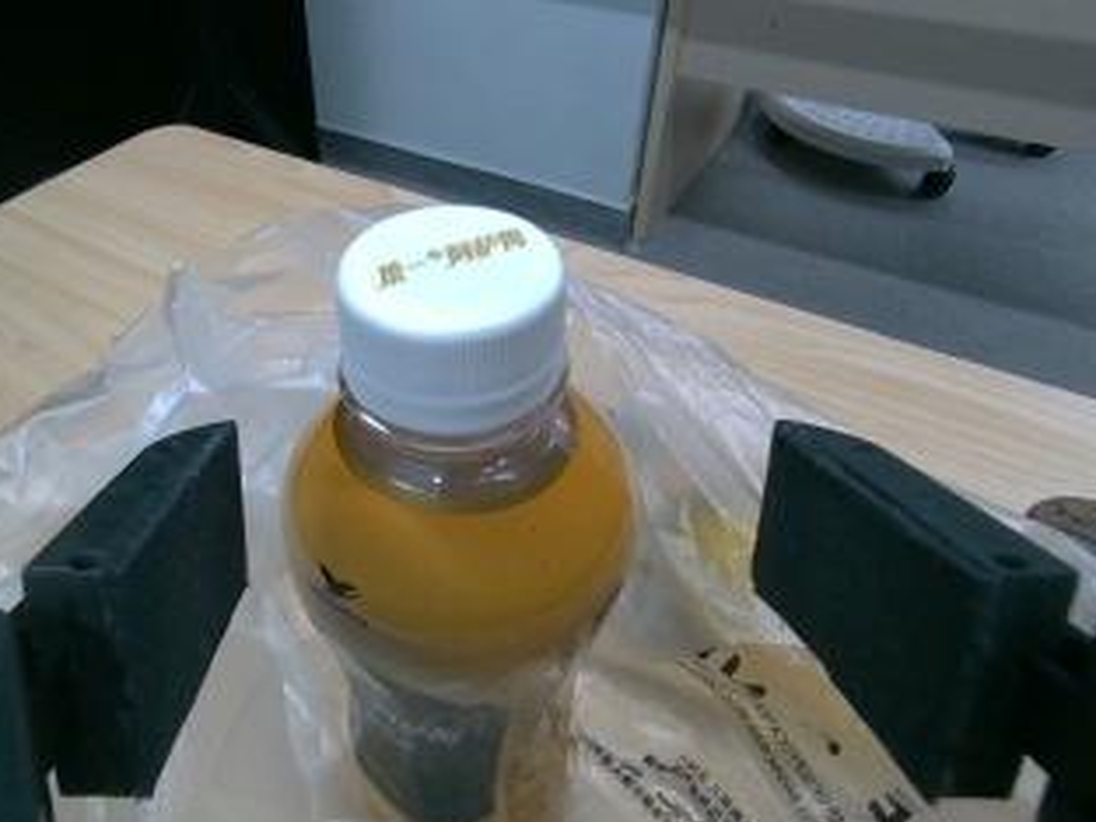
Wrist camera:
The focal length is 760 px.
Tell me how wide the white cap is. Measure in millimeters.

27

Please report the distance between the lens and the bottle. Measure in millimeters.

104

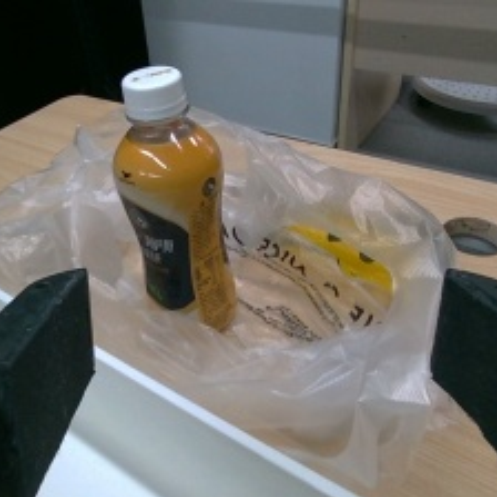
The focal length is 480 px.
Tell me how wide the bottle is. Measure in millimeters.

51

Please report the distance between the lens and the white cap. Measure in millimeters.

224

